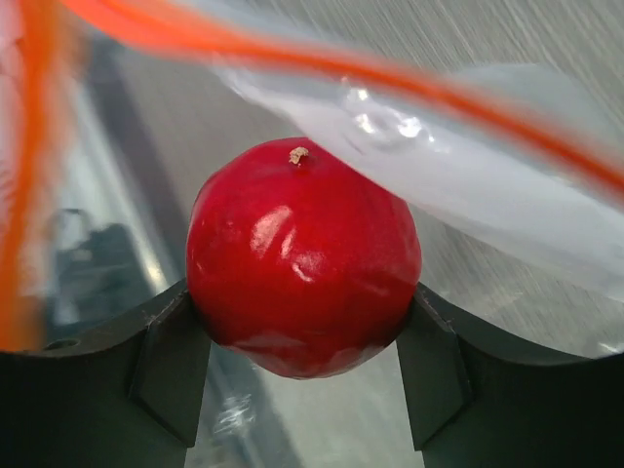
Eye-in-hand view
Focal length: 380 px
| depth at the point at 429,377 | 9.8 centimeters. |
| farther from viewpoint the point at 259,109 vs the round red fruit at 304,258 | The point at 259,109. |
| the point at 606,117 range from camera | 22.1 centimeters. |
| far object the point at 346,386 vs the point at 111,324 | The point at 346,386. |
| the round red fruit at 304,258–the point at 429,377 distance | 4.5 centimeters. |
| depth at the point at 218,146 | 27.8 centimeters. |
| the point at 127,196 depth from viewpoint | 29.5 centimeters. |
